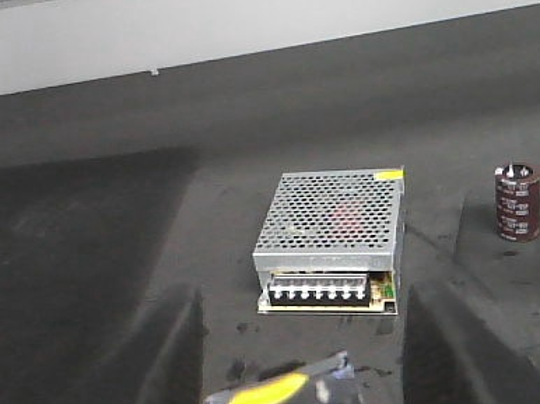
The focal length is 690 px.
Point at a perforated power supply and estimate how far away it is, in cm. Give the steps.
Location: (329, 243)
Endpoints: (258, 241), (400, 241)
Apparent span = 400 - 258 = 142 px
Physical span: about 9.9 cm
Distance = focal length * physical span / apparent span = 690 * 9.9 / 142 = 48.1 cm
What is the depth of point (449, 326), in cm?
9.9
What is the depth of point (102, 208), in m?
0.633
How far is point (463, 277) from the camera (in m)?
0.479
